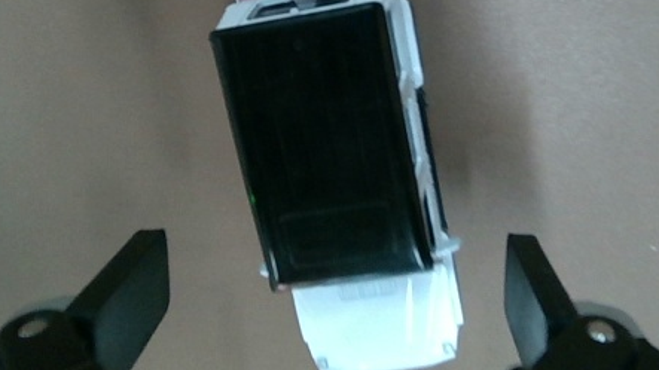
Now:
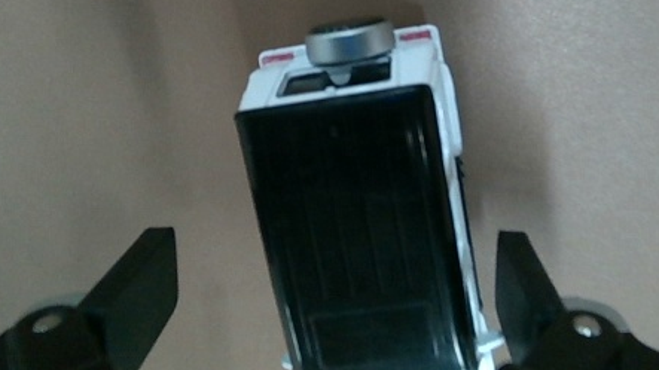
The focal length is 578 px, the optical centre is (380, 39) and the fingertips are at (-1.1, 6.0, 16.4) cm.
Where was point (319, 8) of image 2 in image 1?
out of view
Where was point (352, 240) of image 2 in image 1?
[316, 146]
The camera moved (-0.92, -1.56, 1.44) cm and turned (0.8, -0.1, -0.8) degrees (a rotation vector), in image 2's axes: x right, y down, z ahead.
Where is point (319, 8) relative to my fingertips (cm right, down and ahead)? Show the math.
Same point in image 1: out of view, so can't triangulate
Depth by eye ≈ 17.0 cm
Right of the camera = (x - centre x) · depth / focal length = (319 - 380) · 17.0 / 578 = -1.8 cm
Down from the camera = (y - centre y) · depth / focal length = (8 - 39) · 17.0 / 578 = -0.9 cm
From the fingertips = (right, down, depth) - fingertips = (-1.8, -0.9, 17.0) - (-1.1, 6.0, 16.4) = (-0.7, -6.9, 0.6) cm
Is that point where the fingertips would close? no
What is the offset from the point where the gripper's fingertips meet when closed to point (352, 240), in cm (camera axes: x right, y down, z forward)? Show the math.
Same point in image 1: (316, 146)
Lens distortion: small
With the camera's turn undone = (316, 146) rotated by (-0.8, 0.1, 0.8) degrees = (315, 153)
Disparity in y = 153 - 240 = -87 px
Pixels from centre = 153 - 39 = 114 px
Depth = (focal length · move down - pixels from centre · move ahead) / disparity = (578 · (-1.56) - 114 · 1.44) / (-87) = (-901.68 - 164.16) / (-87) = -1065.84 / (-87) = 12.3 cm
Right of the camera = (x - centre x) · depth / focal length = (352 - 380) · 12.3 / 578 = -0.6 cm
Down from the camera = (y - centre y) · depth / focal length = (240 - 39) · 12.3 / 578 = 4.3 cm
From the fingertips = (right, down, depth) - fingertips = (-0.6, 4.3, 12.3) - (-1.1, 6.0, 16.4) = (0.5, -1.7, -4.1) cm
Is that point where the fingertips would close? no
